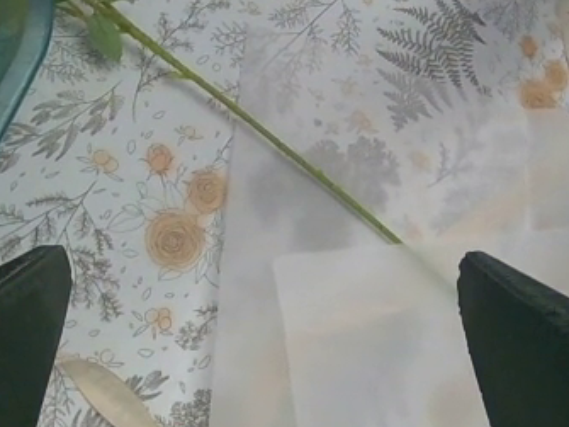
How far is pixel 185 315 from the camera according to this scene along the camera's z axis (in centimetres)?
43.1

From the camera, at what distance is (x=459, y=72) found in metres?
0.574

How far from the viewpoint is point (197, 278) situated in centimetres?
43.9

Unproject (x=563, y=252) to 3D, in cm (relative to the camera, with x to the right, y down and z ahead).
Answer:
(23.8, 3.3, 57.6)

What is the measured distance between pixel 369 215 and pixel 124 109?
0.632ft

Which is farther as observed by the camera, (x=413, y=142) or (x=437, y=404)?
(x=413, y=142)

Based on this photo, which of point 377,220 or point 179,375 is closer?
point 179,375

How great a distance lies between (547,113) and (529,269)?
5.98 inches

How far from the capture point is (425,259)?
1.688 feet

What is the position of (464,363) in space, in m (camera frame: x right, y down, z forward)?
(0.135, 0.111, 0.506)

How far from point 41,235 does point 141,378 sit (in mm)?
107

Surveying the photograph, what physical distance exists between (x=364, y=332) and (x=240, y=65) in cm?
21.2

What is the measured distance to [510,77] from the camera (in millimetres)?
599

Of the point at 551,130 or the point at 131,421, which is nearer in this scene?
the point at 131,421

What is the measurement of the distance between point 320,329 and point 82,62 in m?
0.241

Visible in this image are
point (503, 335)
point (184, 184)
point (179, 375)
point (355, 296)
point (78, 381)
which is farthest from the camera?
point (355, 296)

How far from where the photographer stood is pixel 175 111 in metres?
0.457

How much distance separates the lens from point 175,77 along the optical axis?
0.461 m

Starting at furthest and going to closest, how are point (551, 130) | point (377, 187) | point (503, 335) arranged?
point (551, 130), point (377, 187), point (503, 335)

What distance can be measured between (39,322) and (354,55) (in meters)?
0.439

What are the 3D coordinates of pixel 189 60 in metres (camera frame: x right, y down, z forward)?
(-0.068, -0.109, 0.470)

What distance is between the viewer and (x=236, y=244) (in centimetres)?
45.4

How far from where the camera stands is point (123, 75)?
447mm
